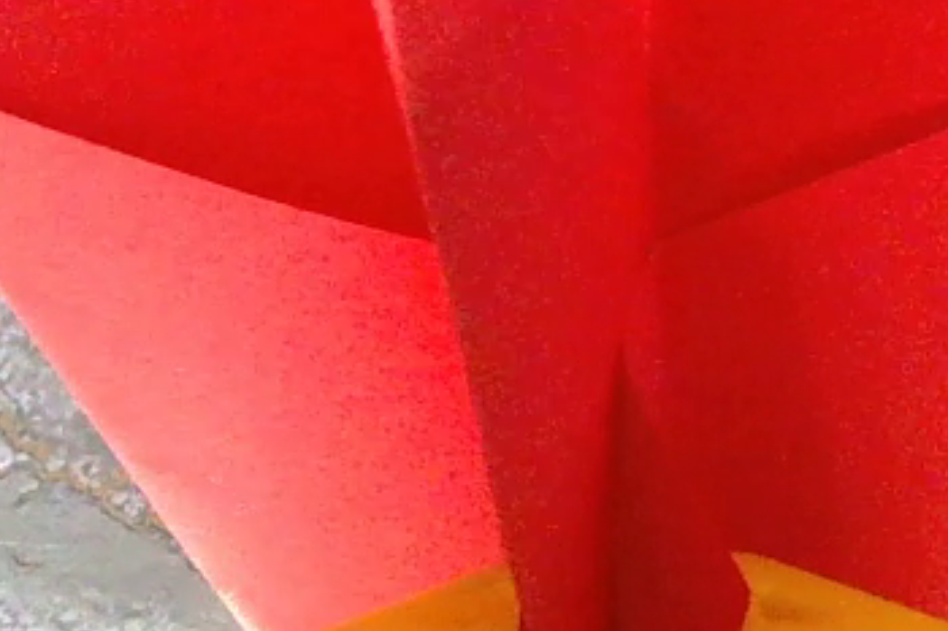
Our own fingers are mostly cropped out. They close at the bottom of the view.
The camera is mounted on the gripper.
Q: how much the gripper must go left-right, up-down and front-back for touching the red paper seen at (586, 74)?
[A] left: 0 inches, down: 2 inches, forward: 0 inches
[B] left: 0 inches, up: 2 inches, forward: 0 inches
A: B
